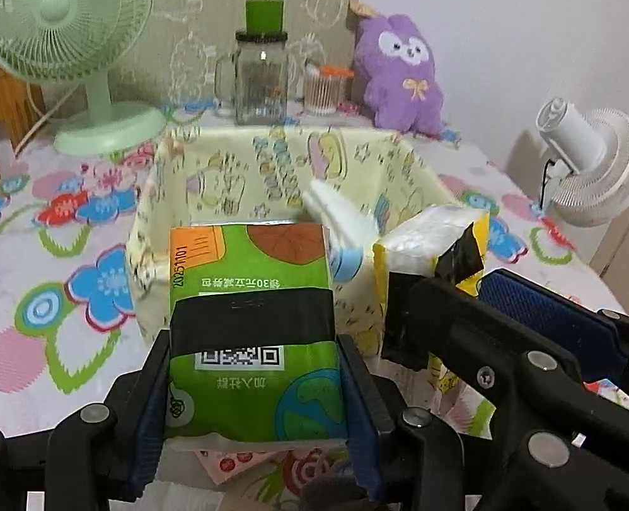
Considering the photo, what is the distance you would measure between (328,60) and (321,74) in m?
0.100

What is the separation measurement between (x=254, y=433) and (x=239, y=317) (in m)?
0.032

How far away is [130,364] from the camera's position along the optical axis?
0.229 m

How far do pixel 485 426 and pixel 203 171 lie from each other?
0.929 feet

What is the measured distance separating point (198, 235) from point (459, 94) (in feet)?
2.503

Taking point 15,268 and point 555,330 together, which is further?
point 15,268

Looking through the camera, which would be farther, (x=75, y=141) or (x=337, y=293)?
(x=75, y=141)

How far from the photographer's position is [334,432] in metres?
0.094

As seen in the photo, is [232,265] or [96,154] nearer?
[232,265]

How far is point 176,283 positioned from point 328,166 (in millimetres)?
227

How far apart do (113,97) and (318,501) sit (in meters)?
0.658

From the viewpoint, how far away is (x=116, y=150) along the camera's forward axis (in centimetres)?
45.0

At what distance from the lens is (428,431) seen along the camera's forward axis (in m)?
0.074

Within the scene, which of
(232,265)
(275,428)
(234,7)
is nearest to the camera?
(275,428)

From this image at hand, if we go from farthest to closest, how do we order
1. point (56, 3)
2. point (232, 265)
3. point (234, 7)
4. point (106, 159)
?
1. point (234, 7)
2. point (106, 159)
3. point (56, 3)
4. point (232, 265)

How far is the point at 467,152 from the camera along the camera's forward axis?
1.823 feet

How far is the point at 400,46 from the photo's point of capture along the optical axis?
542 mm

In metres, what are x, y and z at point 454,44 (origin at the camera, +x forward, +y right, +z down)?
(0.644, 0.290, -0.402)

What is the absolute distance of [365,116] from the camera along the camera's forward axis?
0.610 metres

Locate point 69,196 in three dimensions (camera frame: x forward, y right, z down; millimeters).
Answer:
(366, -271, -65)

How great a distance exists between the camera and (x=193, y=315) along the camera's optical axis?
10.4 centimetres

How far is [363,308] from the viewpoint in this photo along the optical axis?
0.213 meters

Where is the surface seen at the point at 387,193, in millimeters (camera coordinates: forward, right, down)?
(323, 62, -52)
